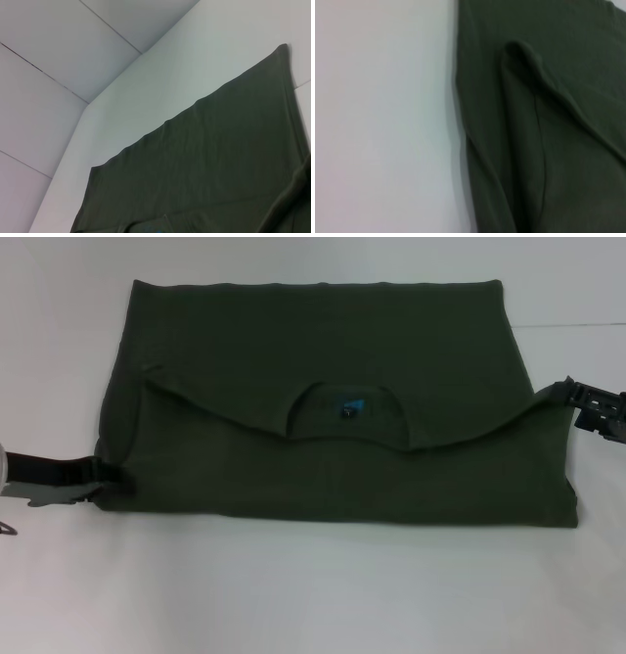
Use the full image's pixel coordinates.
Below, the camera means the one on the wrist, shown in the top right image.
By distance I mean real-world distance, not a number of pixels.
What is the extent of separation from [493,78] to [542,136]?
6.6cm

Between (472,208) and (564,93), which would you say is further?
(564,93)

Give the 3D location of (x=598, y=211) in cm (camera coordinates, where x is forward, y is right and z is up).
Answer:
(24.8, 11.0, -7.8)

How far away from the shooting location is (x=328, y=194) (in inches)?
6.29

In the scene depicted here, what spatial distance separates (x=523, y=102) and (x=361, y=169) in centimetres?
14.5

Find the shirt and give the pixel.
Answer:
[534,121]

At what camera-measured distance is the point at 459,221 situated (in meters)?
0.189

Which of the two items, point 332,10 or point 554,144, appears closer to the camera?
point 332,10

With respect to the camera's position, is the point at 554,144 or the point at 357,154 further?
the point at 554,144

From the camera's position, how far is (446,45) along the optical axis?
25.0cm

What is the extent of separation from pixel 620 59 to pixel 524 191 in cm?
26.3

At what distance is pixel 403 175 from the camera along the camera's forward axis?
7.22 inches

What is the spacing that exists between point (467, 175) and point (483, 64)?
0.103 metres

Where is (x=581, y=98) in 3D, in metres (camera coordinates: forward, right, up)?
(0.303, 0.117, 0.020)

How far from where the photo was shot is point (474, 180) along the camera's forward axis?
207mm

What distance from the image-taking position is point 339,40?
0.202m

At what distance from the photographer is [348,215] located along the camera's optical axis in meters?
0.160

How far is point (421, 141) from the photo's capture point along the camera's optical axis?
200 mm
